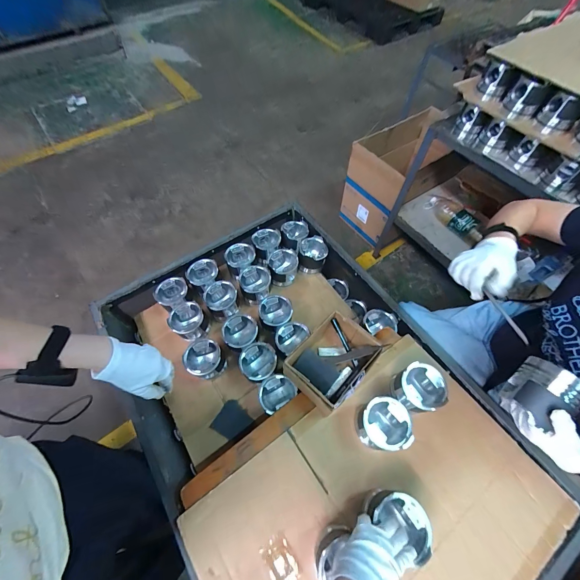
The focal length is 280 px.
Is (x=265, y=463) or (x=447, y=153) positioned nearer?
(x=265, y=463)

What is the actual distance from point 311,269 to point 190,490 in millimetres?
685

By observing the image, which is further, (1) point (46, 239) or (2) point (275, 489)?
(1) point (46, 239)

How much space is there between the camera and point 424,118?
148.5cm

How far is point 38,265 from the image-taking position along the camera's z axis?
1.658 meters

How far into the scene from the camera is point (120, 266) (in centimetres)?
166.9

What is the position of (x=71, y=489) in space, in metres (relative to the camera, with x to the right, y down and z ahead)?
(-0.279, 0.254, 0.356)

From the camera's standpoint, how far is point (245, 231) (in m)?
0.956

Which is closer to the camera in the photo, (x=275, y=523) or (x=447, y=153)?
(x=275, y=523)

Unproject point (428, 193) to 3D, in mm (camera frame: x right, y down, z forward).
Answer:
(725, -505, 1453)

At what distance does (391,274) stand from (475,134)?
824mm

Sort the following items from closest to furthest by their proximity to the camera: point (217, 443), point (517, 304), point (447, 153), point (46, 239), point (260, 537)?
point (260, 537) < point (217, 443) < point (517, 304) < point (447, 153) < point (46, 239)

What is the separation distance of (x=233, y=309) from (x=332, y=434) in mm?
441

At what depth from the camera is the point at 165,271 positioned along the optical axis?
867mm

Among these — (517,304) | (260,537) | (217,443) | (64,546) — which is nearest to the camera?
(64,546)

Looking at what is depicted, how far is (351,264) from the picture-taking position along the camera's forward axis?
876 millimetres

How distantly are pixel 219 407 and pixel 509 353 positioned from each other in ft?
2.725

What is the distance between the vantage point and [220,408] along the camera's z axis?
77.7 cm

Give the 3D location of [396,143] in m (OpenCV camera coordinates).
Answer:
(0.599, -0.826, 1.567)

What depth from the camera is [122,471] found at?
49.1 cm

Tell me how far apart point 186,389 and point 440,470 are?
65.7 cm

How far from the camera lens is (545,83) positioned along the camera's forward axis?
75.5 cm

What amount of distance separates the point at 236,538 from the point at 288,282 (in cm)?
64.6
